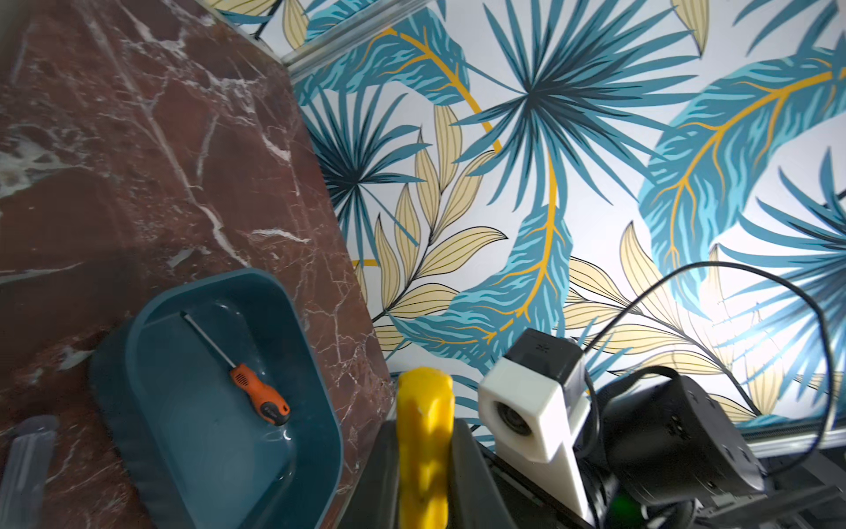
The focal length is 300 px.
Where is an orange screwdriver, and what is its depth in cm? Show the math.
Location: (269, 403)
Edges: (184, 312), (286, 422)
Size in the image = sqrt((286 - 184)**2 + (422 - 312)**2) = 150 px
Real size ~ 15.3 cm
Distance = focal length * real size / size in the image = 300 * 15.3 / 150 = 30.6 cm
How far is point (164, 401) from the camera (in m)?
0.248
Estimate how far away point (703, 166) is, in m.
0.546
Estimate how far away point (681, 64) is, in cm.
53.2
